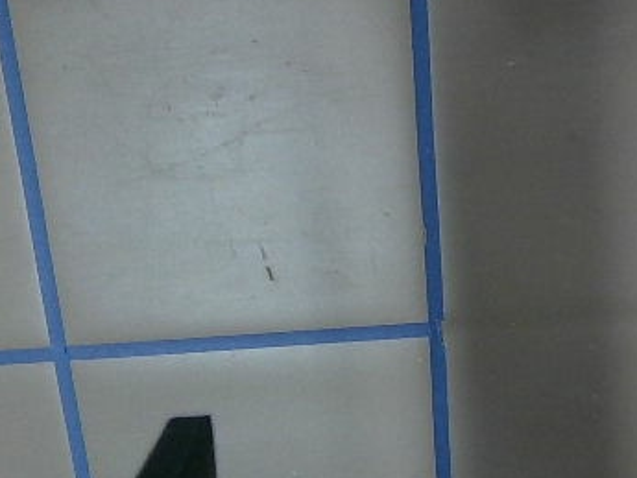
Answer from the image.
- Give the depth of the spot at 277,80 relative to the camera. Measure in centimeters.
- about 46.1 cm
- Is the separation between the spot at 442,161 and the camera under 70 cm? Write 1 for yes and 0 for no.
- 1
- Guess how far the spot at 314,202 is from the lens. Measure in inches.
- about 18.9 in
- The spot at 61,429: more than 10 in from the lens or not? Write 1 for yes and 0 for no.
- 1
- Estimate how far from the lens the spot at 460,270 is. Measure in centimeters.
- about 48.7 cm
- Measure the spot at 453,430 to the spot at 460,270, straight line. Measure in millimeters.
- about 102 mm
